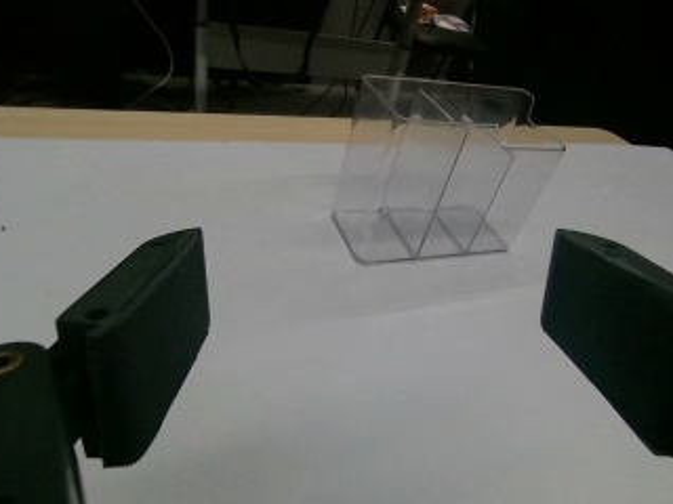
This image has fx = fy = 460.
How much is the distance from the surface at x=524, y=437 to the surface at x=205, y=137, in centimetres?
35.8 cm.
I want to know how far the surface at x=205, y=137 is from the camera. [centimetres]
42.7 cm.
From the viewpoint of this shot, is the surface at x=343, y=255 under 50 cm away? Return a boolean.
True
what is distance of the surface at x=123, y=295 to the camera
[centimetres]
7.4 cm.
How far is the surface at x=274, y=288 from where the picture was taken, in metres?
0.266 m.
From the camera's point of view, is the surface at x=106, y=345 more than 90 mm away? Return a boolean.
False
